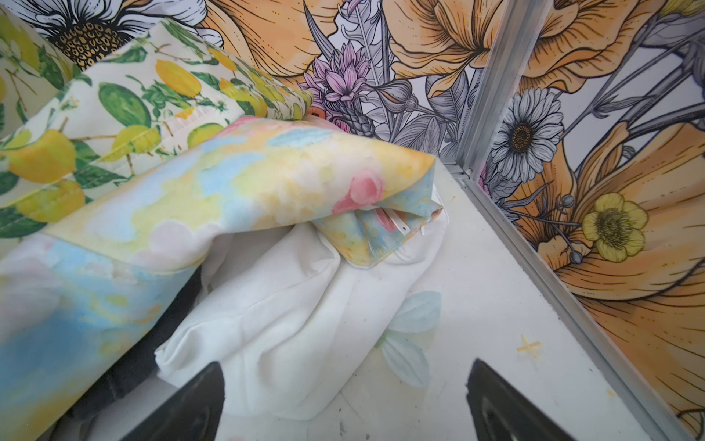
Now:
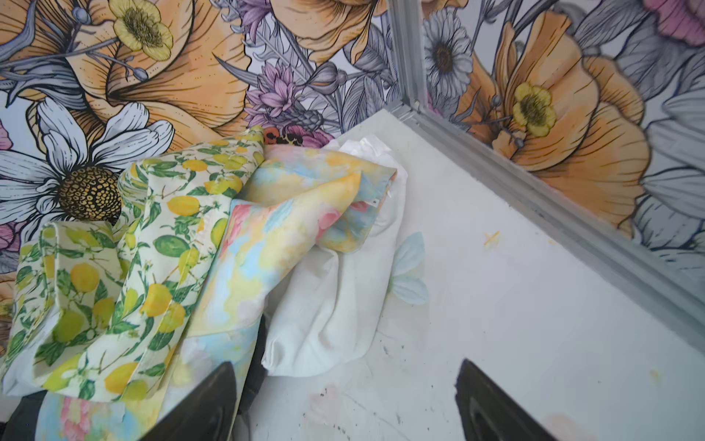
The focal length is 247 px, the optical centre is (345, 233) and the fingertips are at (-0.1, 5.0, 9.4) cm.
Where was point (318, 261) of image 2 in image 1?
[311, 253]
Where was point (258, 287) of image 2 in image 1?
[210, 214]
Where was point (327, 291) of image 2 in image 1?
[304, 298]
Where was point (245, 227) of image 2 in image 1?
[245, 129]
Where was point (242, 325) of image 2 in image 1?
[146, 263]
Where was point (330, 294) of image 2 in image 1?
[306, 305]
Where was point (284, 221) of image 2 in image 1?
[306, 145]
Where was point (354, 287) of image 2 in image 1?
[341, 315]
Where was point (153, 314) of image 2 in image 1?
[21, 173]
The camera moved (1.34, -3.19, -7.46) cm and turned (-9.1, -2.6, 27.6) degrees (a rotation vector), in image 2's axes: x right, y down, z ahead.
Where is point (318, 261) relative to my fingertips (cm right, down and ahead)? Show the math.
Match in image 1: (311, 253)
Lens distortion: small
Corrected for the turn = (311, 253) rotated by (9.1, 2.6, -27.6) degrees = (326, 226)
Shift in y = 226 - 261 = -35 px
Pixels from centre = 226 - 233 = -7 px
Depth = (focal length · move down - pixels from centre · move ahead) / shift = (247 · (-3.19) - (-7) · (-7.46)) / (-35) = (-787.93 - 52.22) / (-35) = -840.15 / (-35) = 24.0 cm
Right of the camera = (x - centre x) · depth / focal length = (318 - 345) · 24.0 / 247 = -2.6 cm
Down from the camera = (y - centre y) · depth / focal length = (261 - 233) · 24.0 / 247 = 2.7 cm
From the fingertips = (right, down, depth) - fingertips = (-2.6, 2.7, 24.0) - (-0.1, 5.0, 9.4) = (-2.5, -2.3, 14.6) cm
Between the fingers? no
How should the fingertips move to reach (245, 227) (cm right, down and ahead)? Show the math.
Match in image 1: (245, 129)
Lens distortion: small
Corrected for the turn = (245, 129) rotated by (9.1, 2.6, -27.6) degrees = (204, 144)
Shift in y = 144 - 227 = -83 px
Pixels from centre = 144 - 233 = -89 px
Depth = (focal length · move down - pixels from centre · move ahead) / shift = (247 · (-3.19) - (-89) · (-7.46)) / (-83) = (-787.93 - 663.94) / (-83) = -1451.87 / (-83) = 17.5 cm
Right of the camera = (x - centre x) · depth / focal length = (245 - 345) · 17.5 / 247 = -7.1 cm
Down from the camera = (y - centre y) · depth / focal length = (227 - 233) · 17.5 / 247 = -0.4 cm
From the fingertips = (right, down, depth) - fingertips = (-7.1, -0.4, 17.5) - (-0.1, 5.0, 9.4) = (-7.0, -5.4, 8.1) cm
Between the fingers? no
